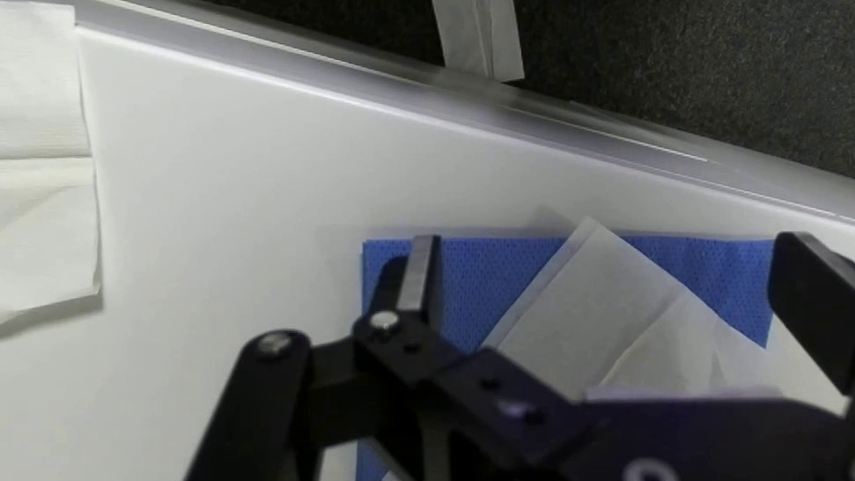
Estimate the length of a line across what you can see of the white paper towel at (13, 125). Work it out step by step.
True size ≈ 15.3 cm
Opposite edges: (13, 3), (13, 316)
Size in the image = 316 - 3 = 313 px
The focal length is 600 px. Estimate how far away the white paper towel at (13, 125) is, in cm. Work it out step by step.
Depth = focal length × true size / size in the image = 600 × 15.3 / 313 = 29.3 cm
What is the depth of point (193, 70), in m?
0.289
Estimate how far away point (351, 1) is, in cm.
114.0
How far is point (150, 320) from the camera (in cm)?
31.5
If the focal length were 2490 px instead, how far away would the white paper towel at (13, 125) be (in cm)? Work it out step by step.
Depth = focal length × true size / size in the image = 2490 × 15.3 / 313 = 121.7 cm
